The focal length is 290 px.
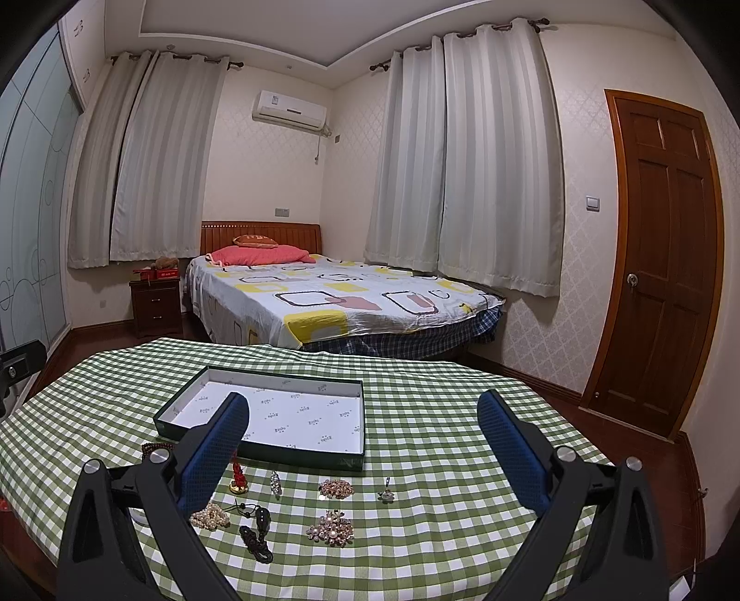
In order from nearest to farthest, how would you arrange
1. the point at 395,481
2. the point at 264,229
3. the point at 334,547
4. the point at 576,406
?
the point at 334,547 → the point at 395,481 → the point at 576,406 → the point at 264,229

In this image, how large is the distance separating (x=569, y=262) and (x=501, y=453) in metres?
1.755

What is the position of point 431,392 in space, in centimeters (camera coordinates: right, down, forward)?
(15.0, 16.0, 57.8)

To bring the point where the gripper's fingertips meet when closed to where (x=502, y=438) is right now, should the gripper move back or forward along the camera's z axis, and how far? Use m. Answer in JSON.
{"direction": "back", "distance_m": 0.041}

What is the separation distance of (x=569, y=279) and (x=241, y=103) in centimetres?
330.5

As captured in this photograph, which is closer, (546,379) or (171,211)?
(546,379)

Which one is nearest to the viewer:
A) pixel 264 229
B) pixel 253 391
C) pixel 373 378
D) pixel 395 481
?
pixel 395 481

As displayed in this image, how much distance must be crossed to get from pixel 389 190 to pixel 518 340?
158.4 centimetres

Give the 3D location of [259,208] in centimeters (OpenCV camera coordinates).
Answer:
(-107.1, -115.1, 269.9)

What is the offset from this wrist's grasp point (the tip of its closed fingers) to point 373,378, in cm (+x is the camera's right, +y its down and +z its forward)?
(2.8, 9.9, 49.1)

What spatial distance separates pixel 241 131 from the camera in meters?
2.283

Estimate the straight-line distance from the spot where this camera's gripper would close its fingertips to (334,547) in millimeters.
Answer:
230

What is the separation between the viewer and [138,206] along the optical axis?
175.5 centimetres

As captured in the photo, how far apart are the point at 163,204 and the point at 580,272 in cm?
321.3

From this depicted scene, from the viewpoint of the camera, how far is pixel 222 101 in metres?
2.009

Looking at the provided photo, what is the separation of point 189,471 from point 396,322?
103.3 cm

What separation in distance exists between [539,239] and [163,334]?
284.3cm

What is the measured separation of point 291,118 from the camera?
2449 millimetres

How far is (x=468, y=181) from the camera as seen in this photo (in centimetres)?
169.2

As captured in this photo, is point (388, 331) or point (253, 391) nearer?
point (253, 391)

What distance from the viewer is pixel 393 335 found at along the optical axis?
107.3 centimetres

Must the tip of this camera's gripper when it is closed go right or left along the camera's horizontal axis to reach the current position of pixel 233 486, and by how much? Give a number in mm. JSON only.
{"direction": "left", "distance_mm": 161}

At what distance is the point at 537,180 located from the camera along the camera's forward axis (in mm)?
1302

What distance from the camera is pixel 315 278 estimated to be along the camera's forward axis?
5.379 feet

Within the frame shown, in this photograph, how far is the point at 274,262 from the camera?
2.322m

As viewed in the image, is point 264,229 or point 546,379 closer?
point 546,379

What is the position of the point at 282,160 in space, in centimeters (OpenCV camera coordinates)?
(-86.4, -173.0, 269.0)
